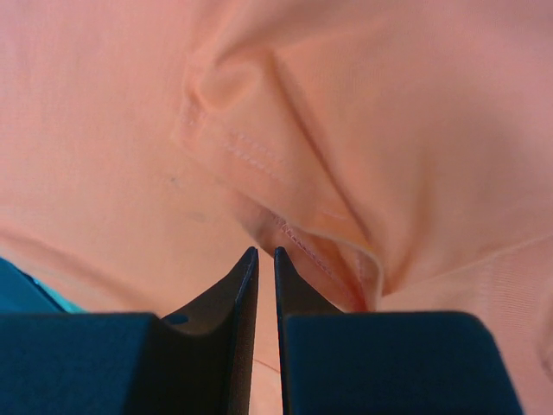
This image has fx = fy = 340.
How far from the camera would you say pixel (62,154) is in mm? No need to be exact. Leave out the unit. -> 196
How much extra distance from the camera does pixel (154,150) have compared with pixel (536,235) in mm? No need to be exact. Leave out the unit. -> 34
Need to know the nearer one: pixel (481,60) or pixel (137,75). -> pixel (481,60)
